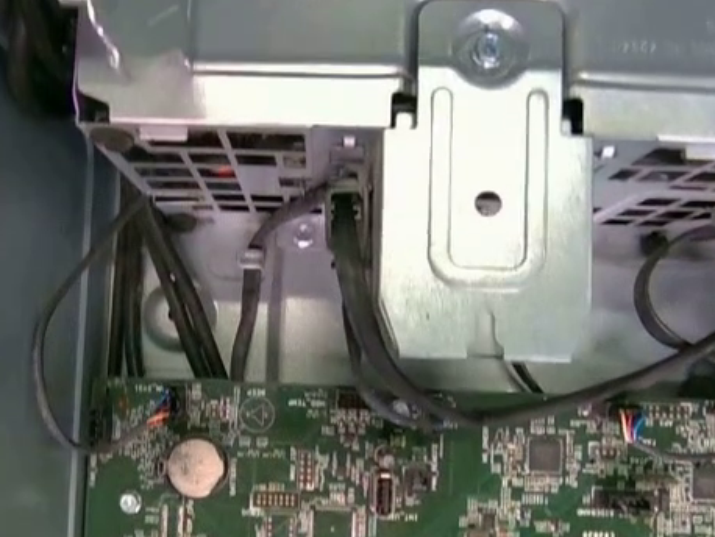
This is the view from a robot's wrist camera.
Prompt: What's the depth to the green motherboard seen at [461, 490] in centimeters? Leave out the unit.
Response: 21.9

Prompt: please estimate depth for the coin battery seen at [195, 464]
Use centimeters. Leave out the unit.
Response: 21.5

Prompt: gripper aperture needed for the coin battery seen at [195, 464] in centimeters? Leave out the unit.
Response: 2.2

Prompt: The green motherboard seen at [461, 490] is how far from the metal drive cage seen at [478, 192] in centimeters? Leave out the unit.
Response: 11.8

